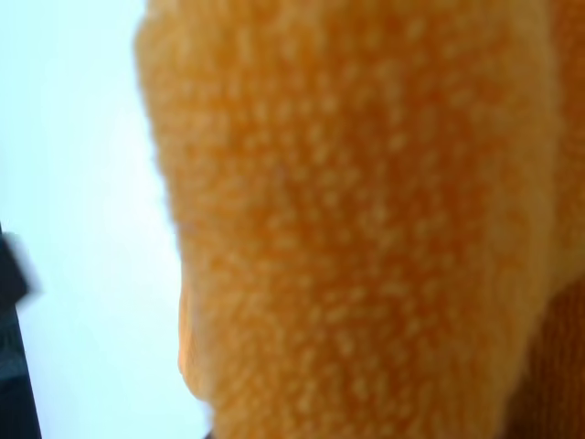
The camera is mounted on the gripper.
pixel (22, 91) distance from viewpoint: 359 millimetres.
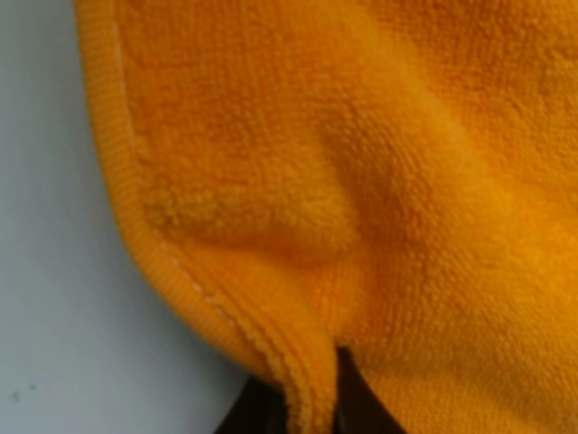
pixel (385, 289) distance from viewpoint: 105 millimetres.
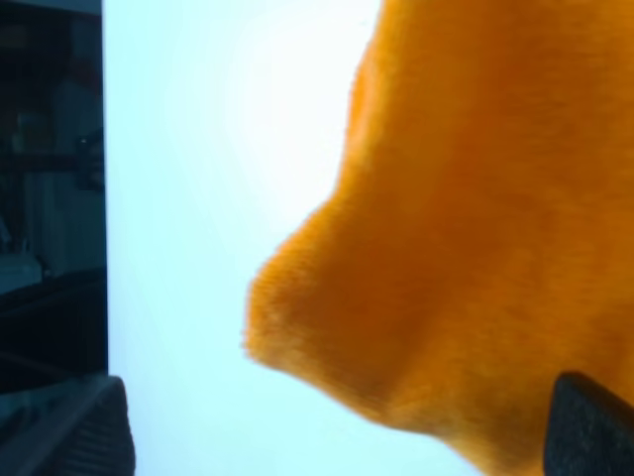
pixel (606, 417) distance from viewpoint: 100 millimetres.
